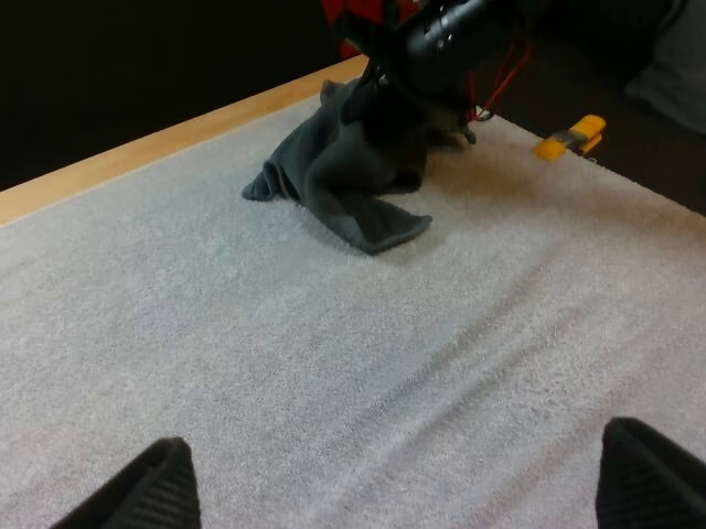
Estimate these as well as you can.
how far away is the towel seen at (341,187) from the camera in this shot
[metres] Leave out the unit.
0.548

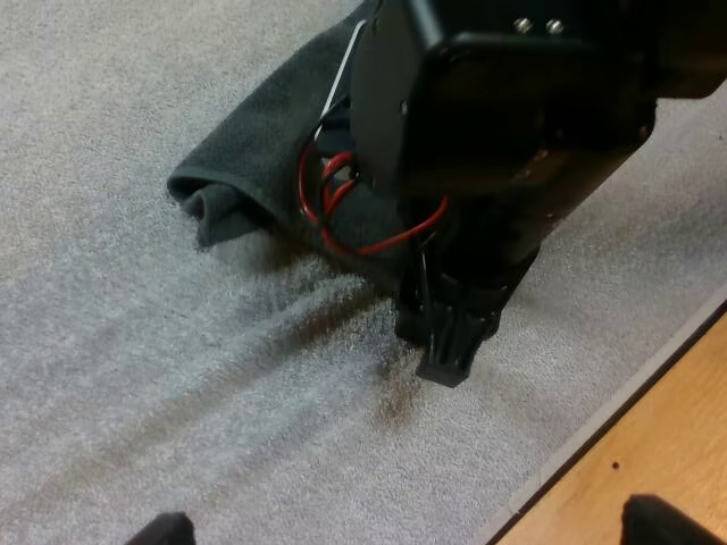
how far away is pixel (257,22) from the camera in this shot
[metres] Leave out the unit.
0.479

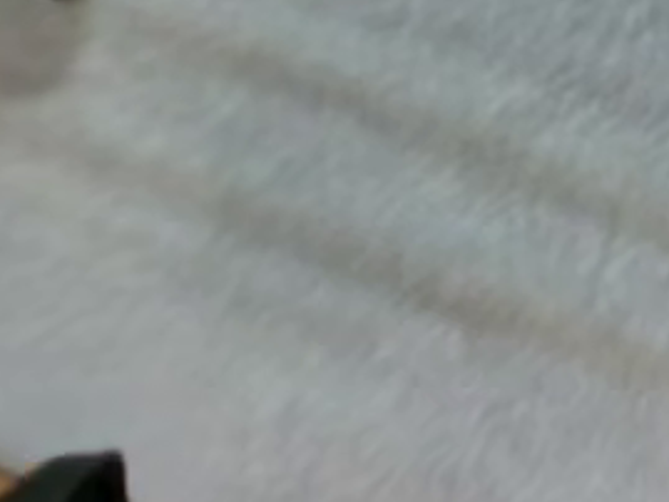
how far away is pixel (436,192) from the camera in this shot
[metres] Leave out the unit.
0.447

